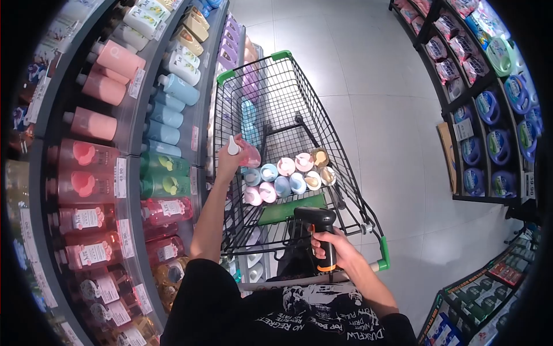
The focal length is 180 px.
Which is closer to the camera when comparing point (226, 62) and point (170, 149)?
point (170, 149)

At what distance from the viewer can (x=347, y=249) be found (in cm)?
33.0

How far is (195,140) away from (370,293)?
0.748 meters

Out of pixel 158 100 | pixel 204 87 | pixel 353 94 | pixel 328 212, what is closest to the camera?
pixel 328 212

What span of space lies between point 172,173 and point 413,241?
1.642 metres

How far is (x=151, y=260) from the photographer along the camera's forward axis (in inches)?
18.56

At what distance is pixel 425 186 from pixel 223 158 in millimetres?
1489

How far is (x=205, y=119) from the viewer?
0.678 metres

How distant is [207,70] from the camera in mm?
677

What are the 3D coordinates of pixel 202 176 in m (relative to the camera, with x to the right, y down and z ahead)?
(-0.297, 0.004, 0.662)

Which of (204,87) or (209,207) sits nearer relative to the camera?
(209,207)

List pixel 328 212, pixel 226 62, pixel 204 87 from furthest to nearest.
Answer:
pixel 226 62
pixel 204 87
pixel 328 212

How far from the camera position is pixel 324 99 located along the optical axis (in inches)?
53.95

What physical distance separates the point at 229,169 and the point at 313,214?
0.244 meters

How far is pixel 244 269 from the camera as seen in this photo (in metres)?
0.934

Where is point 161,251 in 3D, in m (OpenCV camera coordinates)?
(-0.431, 0.281, 0.510)

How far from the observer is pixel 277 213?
680 mm

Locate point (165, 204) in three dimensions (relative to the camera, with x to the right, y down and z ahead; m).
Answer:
(-0.376, 0.099, 0.504)

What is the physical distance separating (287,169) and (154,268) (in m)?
0.662

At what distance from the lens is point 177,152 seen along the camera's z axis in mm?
658

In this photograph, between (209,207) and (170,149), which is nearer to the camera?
(209,207)

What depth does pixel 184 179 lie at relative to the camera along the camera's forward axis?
602 mm

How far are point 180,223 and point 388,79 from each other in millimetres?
1796
